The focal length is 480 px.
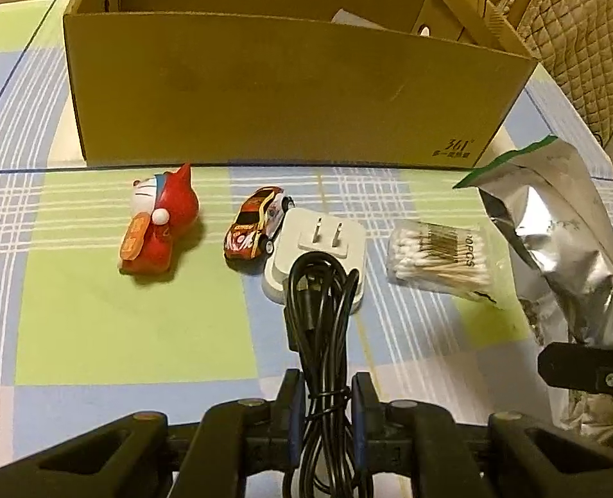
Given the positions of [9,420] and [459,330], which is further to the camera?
[459,330]

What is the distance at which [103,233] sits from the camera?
31.1 cm

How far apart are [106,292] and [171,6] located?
0.324 metres

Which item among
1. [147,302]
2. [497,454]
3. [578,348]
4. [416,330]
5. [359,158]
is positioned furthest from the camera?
[359,158]

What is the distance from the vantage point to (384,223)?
0.366 m

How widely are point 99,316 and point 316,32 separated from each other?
21.9 cm

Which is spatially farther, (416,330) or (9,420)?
(416,330)

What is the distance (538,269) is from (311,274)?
0.085 m

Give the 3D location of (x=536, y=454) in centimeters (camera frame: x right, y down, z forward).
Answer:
(4.0, 3.6, 7.2)

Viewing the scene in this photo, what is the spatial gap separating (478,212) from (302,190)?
154 millimetres

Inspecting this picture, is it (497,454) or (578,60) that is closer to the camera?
(497,454)

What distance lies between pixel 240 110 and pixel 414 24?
0.300 meters

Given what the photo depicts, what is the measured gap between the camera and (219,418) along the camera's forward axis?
9.2cm

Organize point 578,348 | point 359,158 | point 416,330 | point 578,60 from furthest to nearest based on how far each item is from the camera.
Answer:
1. point 578,60
2. point 359,158
3. point 416,330
4. point 578,348

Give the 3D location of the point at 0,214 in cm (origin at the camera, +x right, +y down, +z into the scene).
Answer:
(-22.4, -2.7, 30.0)

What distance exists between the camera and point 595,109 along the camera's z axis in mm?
888

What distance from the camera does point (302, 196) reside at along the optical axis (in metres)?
0.366

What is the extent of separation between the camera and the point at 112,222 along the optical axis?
318 millimetres

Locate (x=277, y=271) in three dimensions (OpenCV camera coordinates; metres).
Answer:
(-0.018, 0.013, 0.292)

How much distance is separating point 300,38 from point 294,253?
5.33 inches

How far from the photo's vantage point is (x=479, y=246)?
34.6 centimetres

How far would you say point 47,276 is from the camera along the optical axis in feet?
0.924

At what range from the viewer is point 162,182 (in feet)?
0.947
